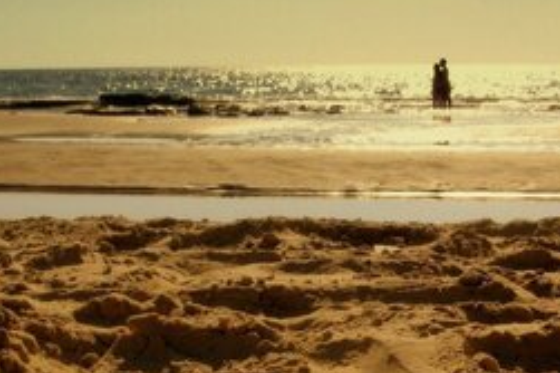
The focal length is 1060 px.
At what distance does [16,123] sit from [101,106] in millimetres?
8831

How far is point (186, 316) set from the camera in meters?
3.55

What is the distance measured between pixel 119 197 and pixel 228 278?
3.51m

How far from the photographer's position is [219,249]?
5.16 m

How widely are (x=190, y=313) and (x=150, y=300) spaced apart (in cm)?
25

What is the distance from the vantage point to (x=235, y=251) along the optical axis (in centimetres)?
497

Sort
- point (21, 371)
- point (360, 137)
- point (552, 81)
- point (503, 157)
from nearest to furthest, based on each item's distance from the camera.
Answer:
point (21, 371)
point (503, 157)
point (360, 137)
point (552, 81)

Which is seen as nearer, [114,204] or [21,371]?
[21,371]

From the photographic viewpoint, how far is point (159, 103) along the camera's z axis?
26788 mm

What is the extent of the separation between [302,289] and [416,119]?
14831 millimetres

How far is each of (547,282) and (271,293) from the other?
117cm

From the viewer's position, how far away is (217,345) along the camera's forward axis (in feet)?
11.0

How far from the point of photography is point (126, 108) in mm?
24717

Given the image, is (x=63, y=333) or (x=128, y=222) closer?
(x=63, y=333)

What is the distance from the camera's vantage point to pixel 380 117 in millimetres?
19587

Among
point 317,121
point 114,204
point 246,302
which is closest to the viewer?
point 246,302

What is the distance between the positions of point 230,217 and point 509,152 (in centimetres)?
500

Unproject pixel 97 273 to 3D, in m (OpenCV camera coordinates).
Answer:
(-0.75, 0.36, 4.42)

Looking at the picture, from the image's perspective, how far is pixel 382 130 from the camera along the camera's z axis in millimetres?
15217

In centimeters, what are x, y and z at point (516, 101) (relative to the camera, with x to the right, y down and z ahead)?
(656, -234, 2953)

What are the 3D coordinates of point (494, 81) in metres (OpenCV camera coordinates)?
(14.98, -7.30, 74.71)

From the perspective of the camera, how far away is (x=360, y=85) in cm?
5725

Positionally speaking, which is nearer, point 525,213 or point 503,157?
point 525,213
